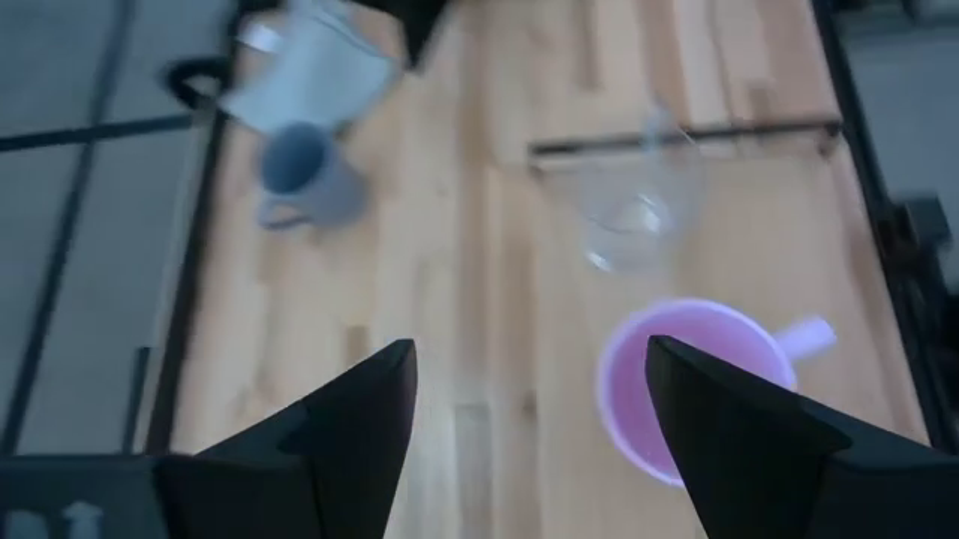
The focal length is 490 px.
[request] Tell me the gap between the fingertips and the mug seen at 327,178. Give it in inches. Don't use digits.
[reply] seventeen inches
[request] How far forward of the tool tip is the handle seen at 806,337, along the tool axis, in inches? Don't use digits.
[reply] twelve inches
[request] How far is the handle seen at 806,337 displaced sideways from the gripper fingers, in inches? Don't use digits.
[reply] eleven inches right
